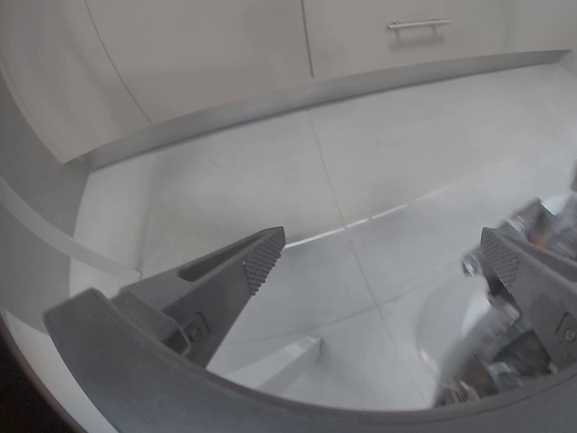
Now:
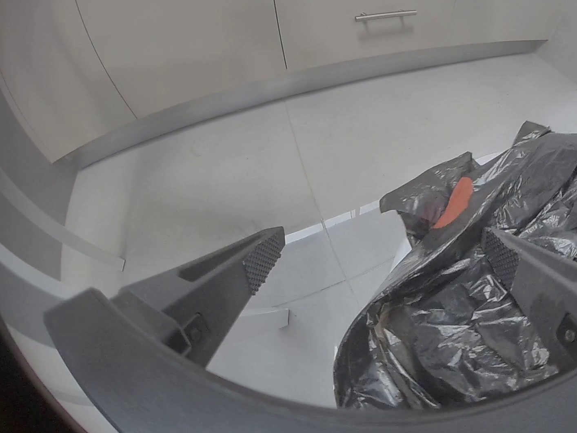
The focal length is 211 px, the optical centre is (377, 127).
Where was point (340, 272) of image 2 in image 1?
[369, 296]
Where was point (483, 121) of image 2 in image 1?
[512, 136]
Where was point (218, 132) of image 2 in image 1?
[237, 140]
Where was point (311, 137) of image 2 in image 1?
[337, 150]
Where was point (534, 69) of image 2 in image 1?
[559, 80]
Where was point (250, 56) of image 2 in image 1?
[275, 64]
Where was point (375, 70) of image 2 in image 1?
[401, 80]
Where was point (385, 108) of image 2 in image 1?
[413, 121]
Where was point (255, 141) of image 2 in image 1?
[278, 153]
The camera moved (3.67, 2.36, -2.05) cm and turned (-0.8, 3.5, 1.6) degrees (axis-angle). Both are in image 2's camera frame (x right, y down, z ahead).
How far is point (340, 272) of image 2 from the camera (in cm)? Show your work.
Match in image 1: (369, 296)
Lens distortion: too large to triangulate
Depth ≈ 28.9 cm
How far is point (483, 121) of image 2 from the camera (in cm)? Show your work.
Match in image 1: (512, 136)
Lens distortion: too large to triangulate
Depth ≈ 55.5 cm
